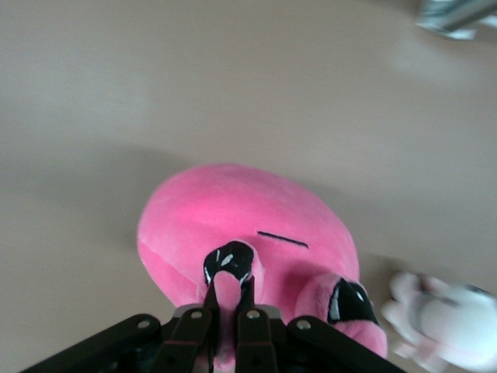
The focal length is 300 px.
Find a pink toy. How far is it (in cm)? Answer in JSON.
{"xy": [225, 224], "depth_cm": 19.6}
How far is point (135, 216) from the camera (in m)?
0.461
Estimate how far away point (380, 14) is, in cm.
45.8
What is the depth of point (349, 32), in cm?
45.6
